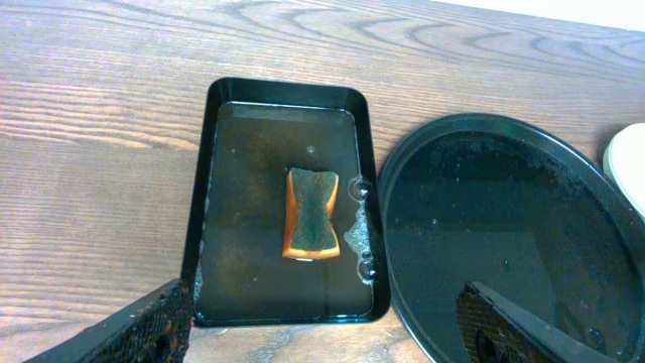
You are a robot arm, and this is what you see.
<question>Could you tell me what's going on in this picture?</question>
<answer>A wooden-grain surface is seen from above, with a black rectangular tray holding a small sponge. Beside it is a large, round, dark object, and part of something white peeks in at the right edge. Dark gripper fingers reach in from the bottom.</answer>
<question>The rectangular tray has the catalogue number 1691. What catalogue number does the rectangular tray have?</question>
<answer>The rectangular tray's catalogue number is 1691.</answer>
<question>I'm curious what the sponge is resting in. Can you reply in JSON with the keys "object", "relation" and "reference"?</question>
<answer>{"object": "sponge", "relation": "in", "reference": "black rectangular tray"}</answer>
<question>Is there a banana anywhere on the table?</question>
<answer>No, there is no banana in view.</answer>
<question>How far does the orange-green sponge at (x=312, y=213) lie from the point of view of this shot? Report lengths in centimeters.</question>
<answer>33.2 cm</answer>
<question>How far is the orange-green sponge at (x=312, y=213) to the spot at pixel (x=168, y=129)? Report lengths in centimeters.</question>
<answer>20.1 cm</answer>
